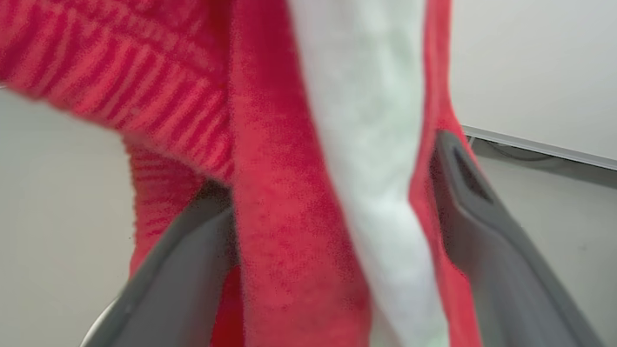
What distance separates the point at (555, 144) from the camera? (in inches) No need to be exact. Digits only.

26

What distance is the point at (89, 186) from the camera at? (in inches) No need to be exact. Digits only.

31

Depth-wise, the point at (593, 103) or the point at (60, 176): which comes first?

point at (593, 103)

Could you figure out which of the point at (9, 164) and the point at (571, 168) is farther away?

point at (9, 164)

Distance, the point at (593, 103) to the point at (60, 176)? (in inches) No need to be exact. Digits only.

36

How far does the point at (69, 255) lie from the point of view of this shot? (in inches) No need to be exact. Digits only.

28

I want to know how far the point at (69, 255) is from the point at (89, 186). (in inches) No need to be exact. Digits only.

6

